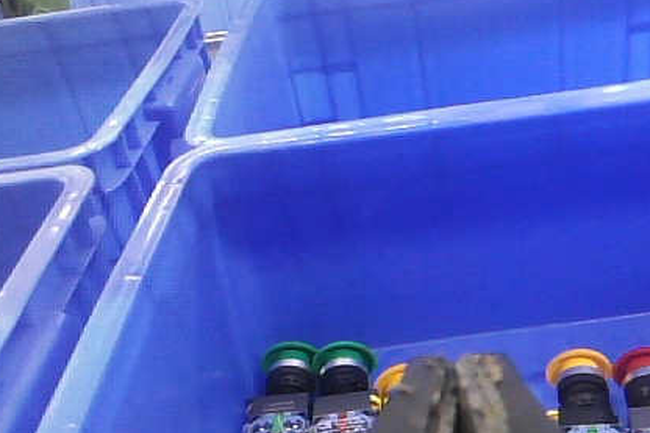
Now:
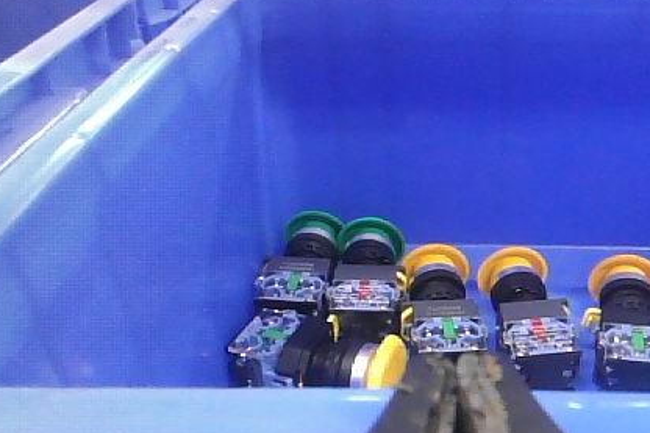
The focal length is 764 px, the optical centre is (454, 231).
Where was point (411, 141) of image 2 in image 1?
[367, 264]
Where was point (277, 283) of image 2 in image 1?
[262, 428]
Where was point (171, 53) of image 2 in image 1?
[136, 285]
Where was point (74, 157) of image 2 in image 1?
out of view
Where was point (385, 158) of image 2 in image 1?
[345, 282]
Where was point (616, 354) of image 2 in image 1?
out of view
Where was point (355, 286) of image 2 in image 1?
[334, 421]
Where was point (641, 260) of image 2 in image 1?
[590, 352]
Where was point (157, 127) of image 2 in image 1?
[135, 359]
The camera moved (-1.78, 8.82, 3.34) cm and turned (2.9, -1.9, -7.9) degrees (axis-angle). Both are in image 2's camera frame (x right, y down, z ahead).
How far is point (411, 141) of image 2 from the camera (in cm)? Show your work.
Match in image 1: (367, 264)
Lens distortion: small
Without the rotation = (367, 264) rotated by (-2.9, 1.9, 7.9) degrees = (386, 292)
Parallax in y = 292 − 141 = 151 px
Pixels from centre = 292 − 231 = 61 px
Depth = (focal length × move down − pixels from centre × move ahead) ÷ parallax = (764 × 8.82 − 61 × 3.34) ÷ 151 = (6738.48 − 203.74) ÷ 151 = 6534.74 ÷ 151 = 43.3 cm
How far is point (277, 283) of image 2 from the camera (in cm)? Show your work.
Match in image 1: (262, 428)
Lens distortion: small
Without the rotation = (262, 428) rotated by (-2.9, 1.9, 7.9) degrees = (258, 441)
Parallax in y = 441 − 283 = 158 px
Pixels from centre = 441 − 231 = 210 px
Depth = (focal length × move down − pixels from centre × move ahead) ÷ parallax = (764 × 8.82 − 210 × 3.34) ÷ 158 = (6738.48 − 701.4) ÷ 158 = 6037.08 ÷ 158 = 38.2 cm
